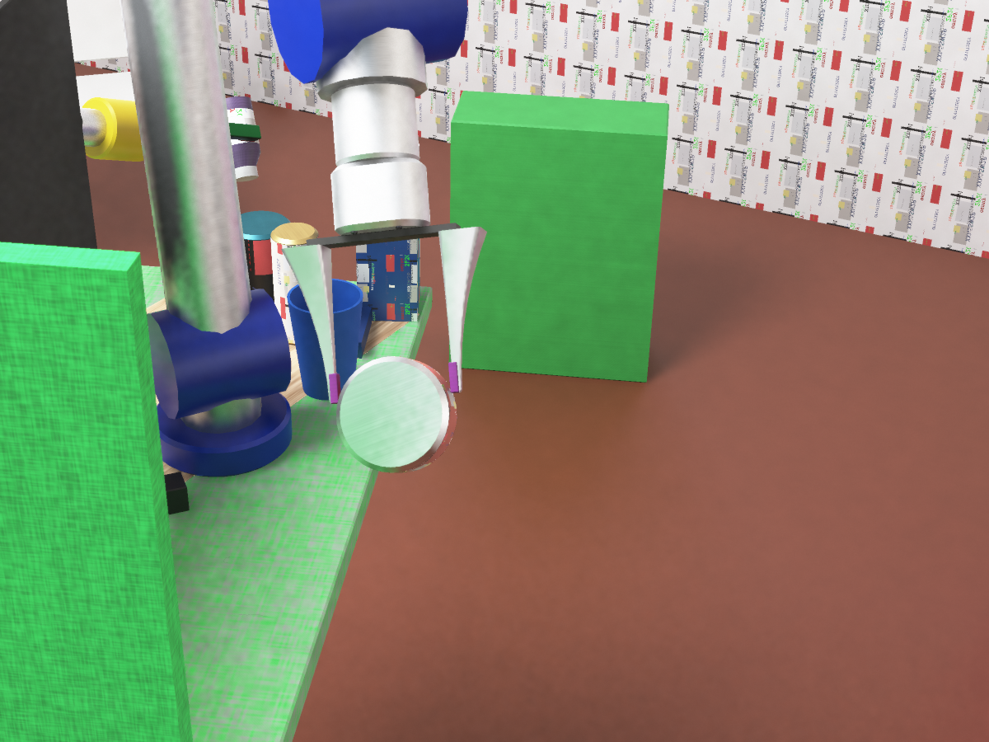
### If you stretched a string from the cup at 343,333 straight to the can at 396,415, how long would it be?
Around 0.51 m.

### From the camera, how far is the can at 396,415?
Depth: 1.11 m.

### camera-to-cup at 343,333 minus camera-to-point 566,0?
That's about -2.69 m.

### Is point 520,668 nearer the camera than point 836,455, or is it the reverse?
Point 520,668 is closer to the camera.

